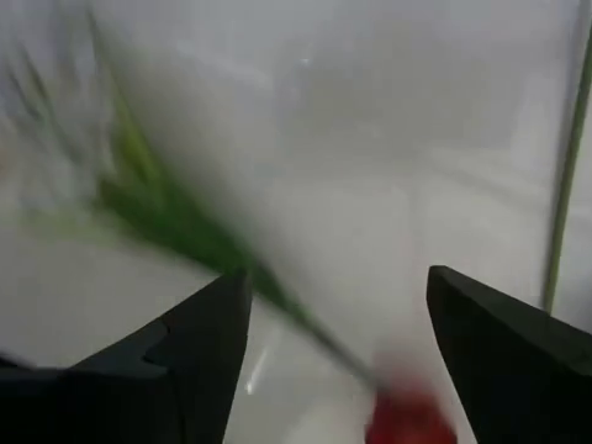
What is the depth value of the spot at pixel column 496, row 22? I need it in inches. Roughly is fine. 6in.
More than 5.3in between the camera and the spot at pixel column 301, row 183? Yes.
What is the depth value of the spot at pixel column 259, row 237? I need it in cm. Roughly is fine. 24cm.
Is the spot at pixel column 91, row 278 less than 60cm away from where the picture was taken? Yes.
